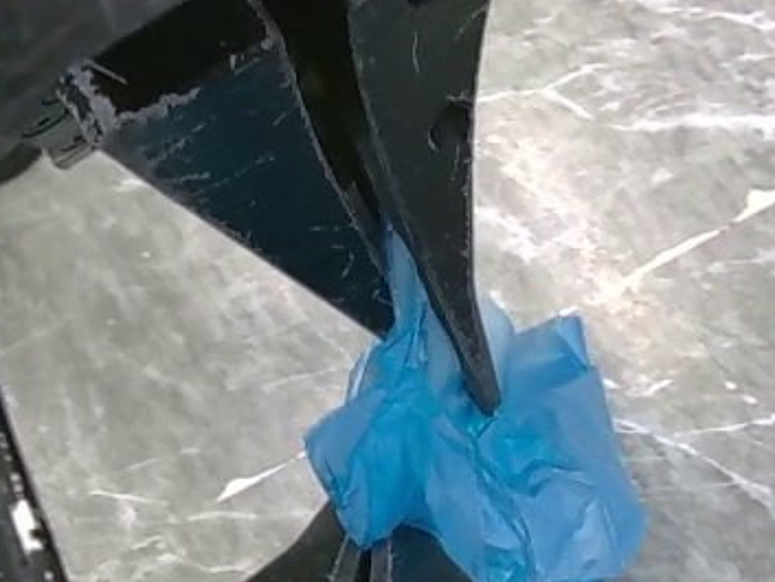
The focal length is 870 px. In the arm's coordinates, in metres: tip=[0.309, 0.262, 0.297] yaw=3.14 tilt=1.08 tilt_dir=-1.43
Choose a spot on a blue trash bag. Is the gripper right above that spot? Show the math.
Blue trash bag: at (521, 488)
Where the gripper would land: (378, 491)
Gap right in the image ≈ 0.020 m
Gap up in the image ≈ 0.003 m
Image right, in the arm's axes = (cos(yaw), sin(yaw)) = (cos(3.14), sin(3.14)) = (-1.000, 0.002)
Image up, in the arm's axes = (-sin(yaw), cos(yaw)) = (-0.002, -1.000)
Move = gap right * image right + gap up * image up = 0.020 * (-1.000, 0.002) + 0.003 * (-0.002, -1.000) = (-0.020, -0.003) m
New position = tip + move = (0.309, 0.262) + (-0.020, -0.003) = (0.289, 0.259) m
Length of the move = sqrt((-0.020)^2 + (-0.003)^2) = 0.02022 m
Lined up (within 0.02 m)? 0.02022 >= 0.02, so no
